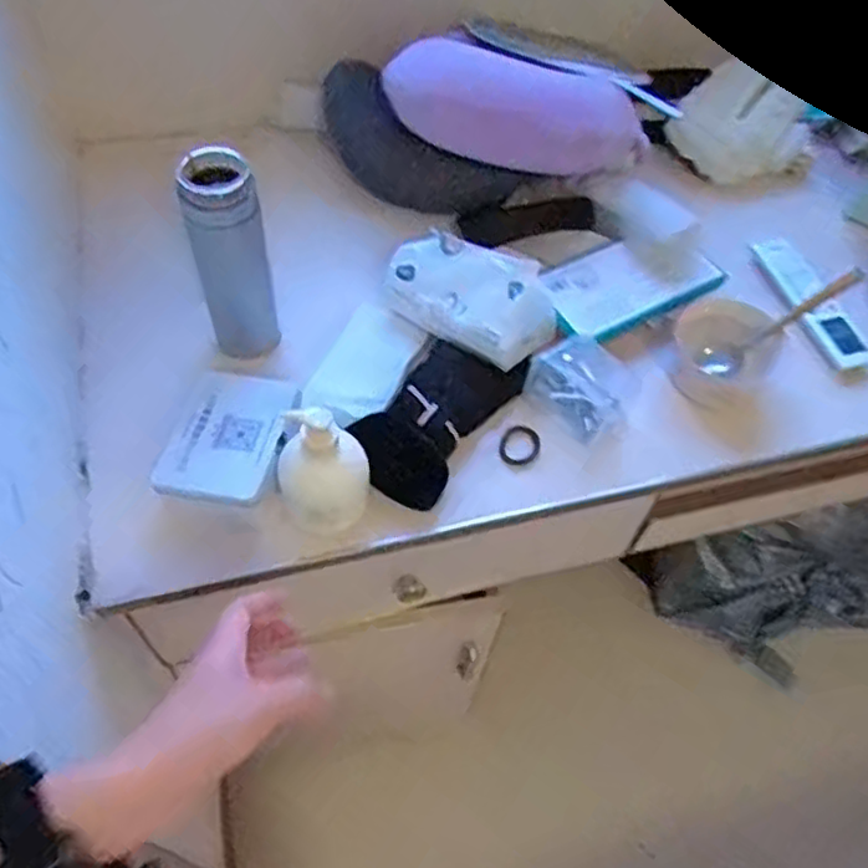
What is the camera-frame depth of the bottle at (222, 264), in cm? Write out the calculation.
Opposite edges: (205, 146), (251, 359)
True size parallel to the image plane ≈ 19.9 cm
Apparent size = √((251 - 205)² + (359 - 146)²) = 218 px
Focal length ≈ 780 px
Depth = focal length × true size / apparent size = 780 × 19.9 / 218 = 71.2 cm
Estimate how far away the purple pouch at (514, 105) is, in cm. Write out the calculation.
Opposite edges: (381, 73), (648, 147)
True size parallel to the image plane ≈ 31.1 cm
Apparent size = √((648 - 381)² + (147 - 73)²) = 277 px
Depth = focal length × true size / apparent size = 780 × 31.1 / 277 = 87.6 cm
